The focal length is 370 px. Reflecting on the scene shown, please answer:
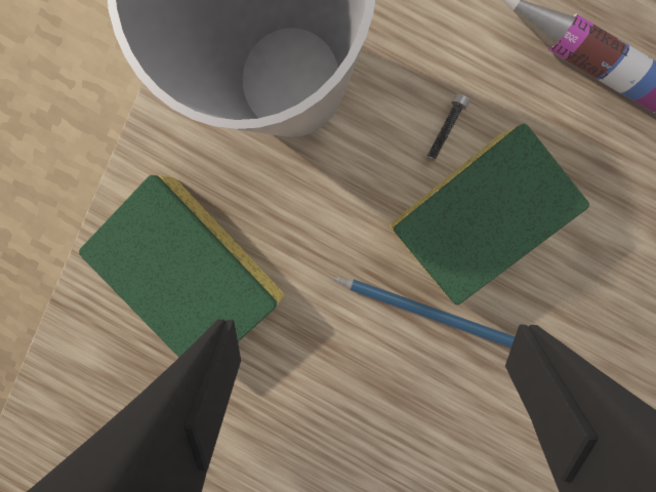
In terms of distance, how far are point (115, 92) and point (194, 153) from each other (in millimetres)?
803

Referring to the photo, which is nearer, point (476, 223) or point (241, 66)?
point (476, 223)

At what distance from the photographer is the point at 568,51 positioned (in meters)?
0.194

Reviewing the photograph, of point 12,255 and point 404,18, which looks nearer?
point 404,18

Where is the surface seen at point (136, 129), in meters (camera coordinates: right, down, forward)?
(-0.121, -0.074, 0.231)

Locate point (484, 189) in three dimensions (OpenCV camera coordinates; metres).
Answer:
(0.081, -0.030, 0.190)

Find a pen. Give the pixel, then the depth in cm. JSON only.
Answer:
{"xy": [426, 312], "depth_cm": 22.4}

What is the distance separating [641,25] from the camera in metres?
0.202

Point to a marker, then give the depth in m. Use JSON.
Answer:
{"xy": [592, 51], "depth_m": 0.190}

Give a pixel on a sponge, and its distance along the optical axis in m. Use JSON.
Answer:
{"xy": [489, 213], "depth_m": 0.192}

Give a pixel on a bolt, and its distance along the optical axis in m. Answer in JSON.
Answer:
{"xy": [448, 124], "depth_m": 0.210}

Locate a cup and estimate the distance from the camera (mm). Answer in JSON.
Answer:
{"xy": [245, 57], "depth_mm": 215}

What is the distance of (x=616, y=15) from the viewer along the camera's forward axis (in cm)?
20.2

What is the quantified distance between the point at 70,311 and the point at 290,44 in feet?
0.746

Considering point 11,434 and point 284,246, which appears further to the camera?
point 11,434

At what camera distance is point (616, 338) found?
0.224m

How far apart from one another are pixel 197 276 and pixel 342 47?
147 mm

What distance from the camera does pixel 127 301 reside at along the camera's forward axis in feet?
0.715

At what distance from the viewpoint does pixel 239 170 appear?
0.229 metres

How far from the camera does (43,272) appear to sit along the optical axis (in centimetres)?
92.3

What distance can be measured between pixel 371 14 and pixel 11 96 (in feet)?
3.649

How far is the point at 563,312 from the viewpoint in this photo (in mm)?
225
